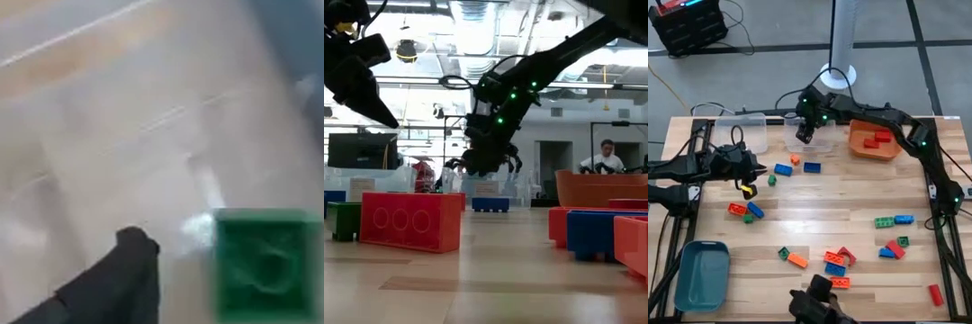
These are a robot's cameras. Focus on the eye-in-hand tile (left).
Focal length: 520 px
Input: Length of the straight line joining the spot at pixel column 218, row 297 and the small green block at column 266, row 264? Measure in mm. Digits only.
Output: 18
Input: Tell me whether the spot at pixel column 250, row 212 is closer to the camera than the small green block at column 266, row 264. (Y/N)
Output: N
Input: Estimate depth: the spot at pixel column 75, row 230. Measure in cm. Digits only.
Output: 18.5
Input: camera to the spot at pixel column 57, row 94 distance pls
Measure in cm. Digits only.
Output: 20.0
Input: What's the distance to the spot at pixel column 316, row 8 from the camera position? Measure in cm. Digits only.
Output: 17.9
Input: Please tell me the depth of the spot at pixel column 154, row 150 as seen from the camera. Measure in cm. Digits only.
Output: 19.0
